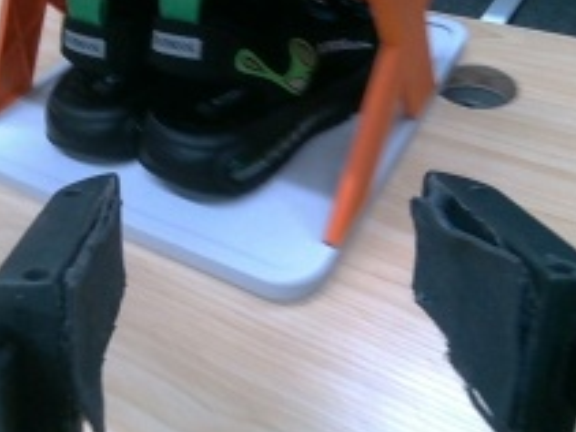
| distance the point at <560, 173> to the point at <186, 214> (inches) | 8 |
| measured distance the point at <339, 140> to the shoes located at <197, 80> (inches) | 3 |
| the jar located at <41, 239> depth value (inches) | No jar visible |
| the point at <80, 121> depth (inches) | 12 |
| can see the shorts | False |
